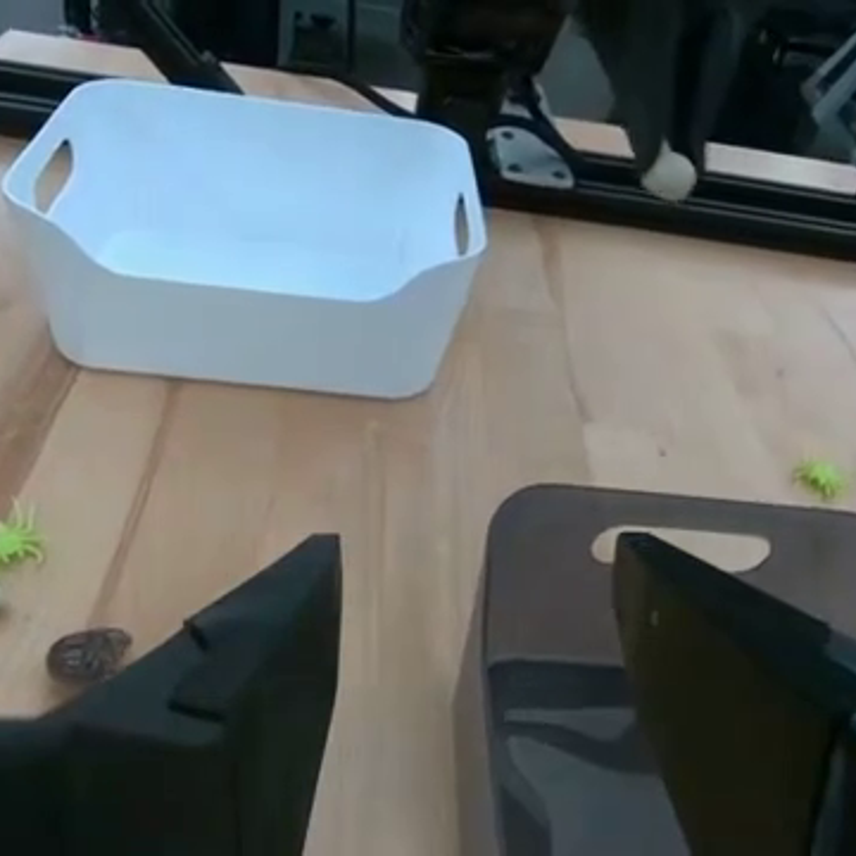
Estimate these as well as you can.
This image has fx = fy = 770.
sideways and vertical correction to aim the gripper at the white tray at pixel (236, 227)? Answer: Left: 10 cm and up: 1 cm
Report the depth value at the white tray. Answer: 43 cm
